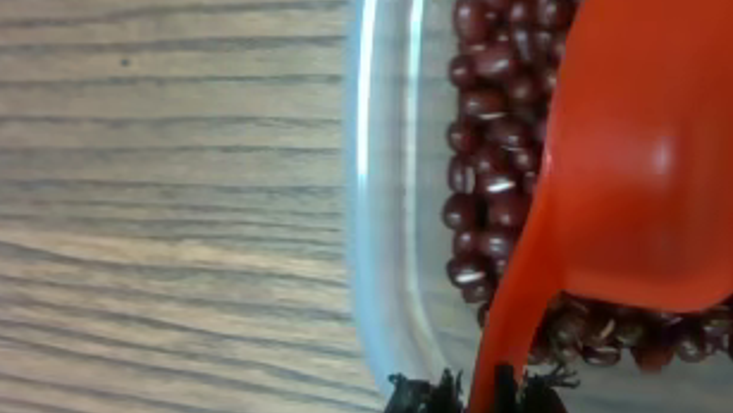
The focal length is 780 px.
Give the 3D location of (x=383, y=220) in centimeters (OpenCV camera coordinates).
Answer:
(0.5, 0.3, 19.2)

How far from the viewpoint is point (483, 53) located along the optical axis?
0.463 feet

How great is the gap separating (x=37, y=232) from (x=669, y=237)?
0.169 metres

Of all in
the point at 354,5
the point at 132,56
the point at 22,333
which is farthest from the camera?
the point at 22,333

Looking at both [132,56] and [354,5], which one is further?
[132,56]

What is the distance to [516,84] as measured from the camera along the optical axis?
0.461 ft

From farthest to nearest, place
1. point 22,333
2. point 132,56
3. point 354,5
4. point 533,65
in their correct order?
1. point 22,333
2. point 132,56
3. point 354,5
4. point 533,65

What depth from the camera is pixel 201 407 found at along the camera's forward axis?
218 millimetres

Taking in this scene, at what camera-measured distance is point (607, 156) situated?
4.56 inches

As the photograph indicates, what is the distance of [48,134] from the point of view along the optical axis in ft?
0.706

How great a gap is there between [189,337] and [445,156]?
0.084 m

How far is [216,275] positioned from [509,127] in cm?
9.8

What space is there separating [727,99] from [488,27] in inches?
1.85

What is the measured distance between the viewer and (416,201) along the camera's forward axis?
7.46 inches

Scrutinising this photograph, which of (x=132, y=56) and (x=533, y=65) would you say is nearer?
(x=533, y=65)

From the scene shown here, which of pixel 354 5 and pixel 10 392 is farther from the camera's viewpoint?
pixel 10 392

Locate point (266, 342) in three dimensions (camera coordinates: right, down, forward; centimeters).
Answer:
(-2.4, 3.4, 20.9)

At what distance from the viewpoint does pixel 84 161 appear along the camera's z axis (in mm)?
214

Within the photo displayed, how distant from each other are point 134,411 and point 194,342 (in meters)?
0.027

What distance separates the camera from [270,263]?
20.5 centimetres

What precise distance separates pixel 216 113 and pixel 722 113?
0.416 feet

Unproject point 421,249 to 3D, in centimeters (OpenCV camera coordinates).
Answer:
(1.4, 1.0, 19.2)

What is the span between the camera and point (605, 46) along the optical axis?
0.120 meters
